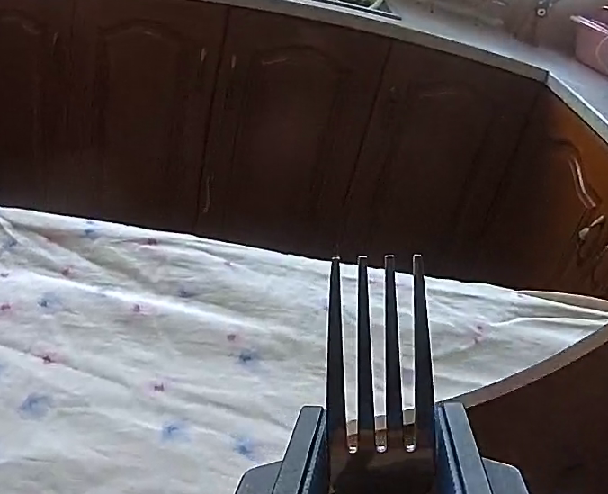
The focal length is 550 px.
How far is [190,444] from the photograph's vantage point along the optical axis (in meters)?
0.270

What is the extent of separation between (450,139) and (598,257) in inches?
19.32

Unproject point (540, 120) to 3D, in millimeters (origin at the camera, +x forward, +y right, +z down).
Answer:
(1127, 515, -288)

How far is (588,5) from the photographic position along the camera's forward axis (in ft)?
4.883

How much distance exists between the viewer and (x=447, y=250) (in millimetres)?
1398

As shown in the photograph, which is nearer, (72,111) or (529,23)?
(72,111)

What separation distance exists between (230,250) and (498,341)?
0.678 feet

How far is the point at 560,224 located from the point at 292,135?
2.022 feet

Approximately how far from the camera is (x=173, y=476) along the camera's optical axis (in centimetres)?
25.2

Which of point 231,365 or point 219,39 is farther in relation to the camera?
point 219,39

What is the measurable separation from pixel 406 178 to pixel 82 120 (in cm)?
78.5

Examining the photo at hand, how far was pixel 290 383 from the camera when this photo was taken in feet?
1.044

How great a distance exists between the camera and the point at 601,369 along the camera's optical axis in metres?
0.119

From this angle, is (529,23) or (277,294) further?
(529,23)

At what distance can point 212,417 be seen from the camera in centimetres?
28.8

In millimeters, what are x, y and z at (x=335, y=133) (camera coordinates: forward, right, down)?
(1245, 69, -257)

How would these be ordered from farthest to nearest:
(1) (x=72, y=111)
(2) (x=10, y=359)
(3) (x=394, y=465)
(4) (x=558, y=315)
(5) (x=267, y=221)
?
(5) (x=267, y=221), (1) (x=72, y=111), (4) (x=558, y=315), (2) (x=10, y=359), (3) (x=394, y=465)

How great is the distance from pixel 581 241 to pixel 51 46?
3.887 ft

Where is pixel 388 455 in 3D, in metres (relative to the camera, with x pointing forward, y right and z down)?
(0.119, 0.018, 0.047)

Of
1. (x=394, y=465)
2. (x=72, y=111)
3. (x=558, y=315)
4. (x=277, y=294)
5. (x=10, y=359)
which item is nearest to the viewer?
(x=394, y=465)

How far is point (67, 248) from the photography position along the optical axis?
378mm

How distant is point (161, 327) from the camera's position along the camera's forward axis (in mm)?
334

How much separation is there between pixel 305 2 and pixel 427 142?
42.4 centimetres
